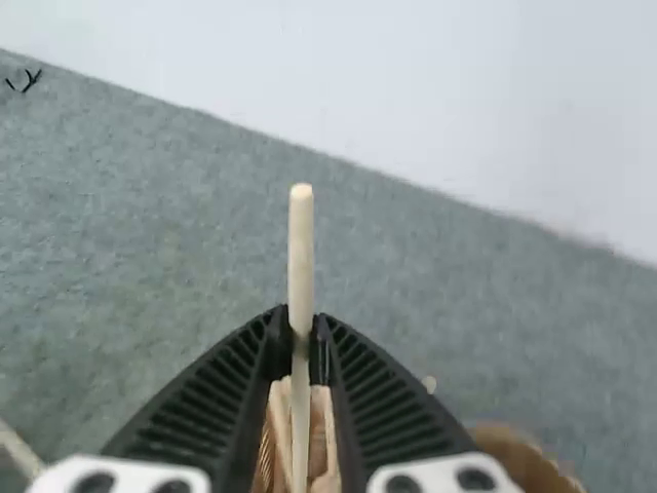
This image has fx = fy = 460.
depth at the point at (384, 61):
48 centimetres
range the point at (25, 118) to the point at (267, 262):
39 centimetres
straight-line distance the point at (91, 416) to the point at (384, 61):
42 centimetres
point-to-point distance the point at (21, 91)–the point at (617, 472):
79 centimetres
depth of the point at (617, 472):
36 centimetres
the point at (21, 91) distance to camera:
63 centimetres
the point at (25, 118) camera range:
59 centimetres
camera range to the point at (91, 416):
36 centimetres
